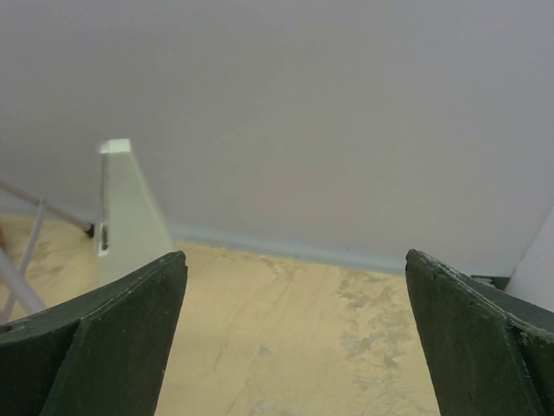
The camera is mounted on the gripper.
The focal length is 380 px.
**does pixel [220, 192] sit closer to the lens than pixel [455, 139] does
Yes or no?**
No

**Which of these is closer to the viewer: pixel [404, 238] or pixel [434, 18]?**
pixel [434, 18]

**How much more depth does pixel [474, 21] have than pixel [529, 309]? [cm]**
33.9

